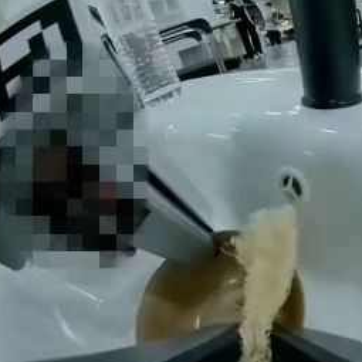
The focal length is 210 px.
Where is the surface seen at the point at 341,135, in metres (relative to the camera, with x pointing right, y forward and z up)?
(0.083, 0.094, 0.028)

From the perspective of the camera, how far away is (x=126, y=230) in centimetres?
12.7

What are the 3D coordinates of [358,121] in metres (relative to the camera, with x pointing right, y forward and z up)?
(0.095, 0.092, 0.039)

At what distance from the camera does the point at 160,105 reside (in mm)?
318

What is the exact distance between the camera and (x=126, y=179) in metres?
0.127

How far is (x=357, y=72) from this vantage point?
9.6 cm

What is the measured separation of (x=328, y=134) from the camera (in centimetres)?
10.0

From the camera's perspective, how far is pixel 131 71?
0.311 meters

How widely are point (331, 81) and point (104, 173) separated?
0.462 ft

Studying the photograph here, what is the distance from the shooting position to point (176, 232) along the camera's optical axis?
13.4 centimetres

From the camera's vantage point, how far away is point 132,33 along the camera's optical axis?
0.270 meters
